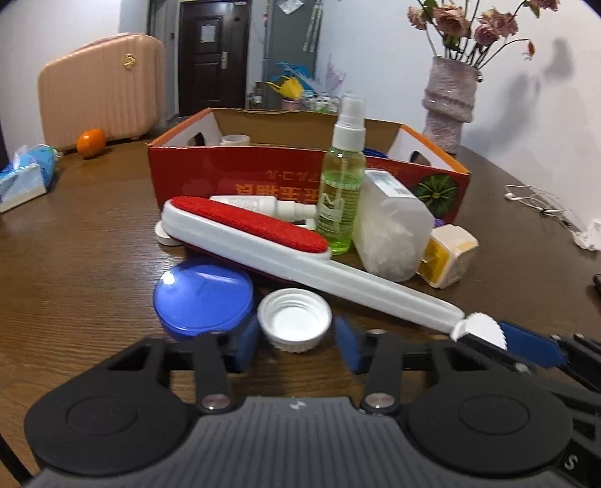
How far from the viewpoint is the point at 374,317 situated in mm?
181

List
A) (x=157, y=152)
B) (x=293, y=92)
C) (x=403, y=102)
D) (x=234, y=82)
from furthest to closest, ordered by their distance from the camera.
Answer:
(x=234, y=82) → (x=293, y=92) → (x=403, y=102) → (x=157, y=152)

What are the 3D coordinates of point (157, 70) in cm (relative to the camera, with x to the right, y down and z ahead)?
(-29.7, -38.0, 44.3)

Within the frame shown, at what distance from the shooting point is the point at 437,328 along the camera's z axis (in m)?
0.163

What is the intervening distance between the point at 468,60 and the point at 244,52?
4.365 meters

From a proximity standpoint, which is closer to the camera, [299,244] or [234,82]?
[299,244]

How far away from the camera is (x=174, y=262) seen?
0.683ft

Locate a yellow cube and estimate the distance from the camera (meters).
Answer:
(447, 259), 0.188 meters

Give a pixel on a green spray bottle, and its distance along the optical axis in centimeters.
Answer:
[342, 188], 19.6 centimeters

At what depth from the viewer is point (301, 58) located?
8.064 ft

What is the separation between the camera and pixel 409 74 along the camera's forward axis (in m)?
1.026

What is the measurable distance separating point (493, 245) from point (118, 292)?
37.5 cm

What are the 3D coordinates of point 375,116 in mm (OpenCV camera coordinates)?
(430, -757, 1408)

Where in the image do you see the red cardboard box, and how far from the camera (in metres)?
[263, 176], 0.246 metres

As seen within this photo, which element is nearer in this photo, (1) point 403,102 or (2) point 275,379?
(2) point 275,379

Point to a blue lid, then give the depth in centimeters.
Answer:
(203, 291), 16.8 centimeters

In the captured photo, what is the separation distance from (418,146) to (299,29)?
2863 mm

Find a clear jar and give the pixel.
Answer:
(391, 229)

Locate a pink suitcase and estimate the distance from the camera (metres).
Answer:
[101, 90], 0.391 metres

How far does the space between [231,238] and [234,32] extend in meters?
4.798

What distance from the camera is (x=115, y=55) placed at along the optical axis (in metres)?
0.357

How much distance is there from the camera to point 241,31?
11.045ft

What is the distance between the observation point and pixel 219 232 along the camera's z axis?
6.84 inches
